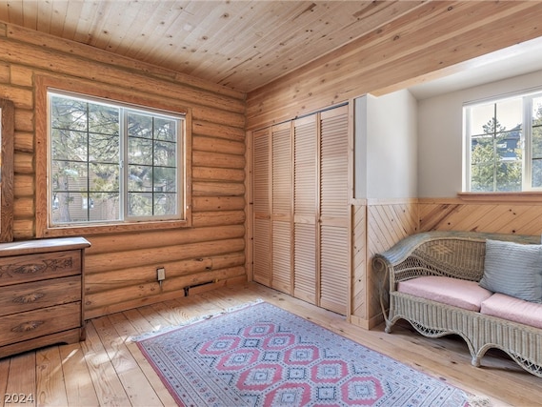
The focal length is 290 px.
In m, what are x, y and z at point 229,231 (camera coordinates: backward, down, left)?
(-4.01, 0.39, 0.58)

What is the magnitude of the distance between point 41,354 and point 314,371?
83.9 inches

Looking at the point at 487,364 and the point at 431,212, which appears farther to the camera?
the point at 431,212

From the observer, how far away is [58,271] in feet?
7.83

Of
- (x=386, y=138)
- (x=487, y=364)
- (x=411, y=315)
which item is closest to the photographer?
(x=487, y=364)

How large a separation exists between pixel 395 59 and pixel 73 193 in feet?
10.8

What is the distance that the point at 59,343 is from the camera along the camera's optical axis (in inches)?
96.1

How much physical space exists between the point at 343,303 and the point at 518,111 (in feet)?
8.60

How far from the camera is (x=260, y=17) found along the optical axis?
2410 mm

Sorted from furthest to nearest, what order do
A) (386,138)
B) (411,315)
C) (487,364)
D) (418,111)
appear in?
1. (418,111)
2. (386,138)
3. (411,315)
4. (487,364)

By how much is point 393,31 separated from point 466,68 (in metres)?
0.67

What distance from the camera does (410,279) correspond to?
8.66 feet

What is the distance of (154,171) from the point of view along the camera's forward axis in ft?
11.3

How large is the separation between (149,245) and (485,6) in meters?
3.69

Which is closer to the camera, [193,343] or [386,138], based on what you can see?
[193,343]

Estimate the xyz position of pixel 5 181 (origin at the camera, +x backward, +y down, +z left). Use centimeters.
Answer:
(-253, -19, 228)

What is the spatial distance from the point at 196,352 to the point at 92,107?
8.64ft

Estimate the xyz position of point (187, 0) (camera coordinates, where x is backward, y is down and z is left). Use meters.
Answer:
(-2.22, -1.56, 0.64)

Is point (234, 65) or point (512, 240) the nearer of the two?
point (512, 240)

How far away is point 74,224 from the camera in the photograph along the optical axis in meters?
2.92

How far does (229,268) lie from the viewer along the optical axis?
158 inches

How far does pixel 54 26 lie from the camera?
8.53 feet

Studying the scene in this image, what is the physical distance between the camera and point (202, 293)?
3.69 m
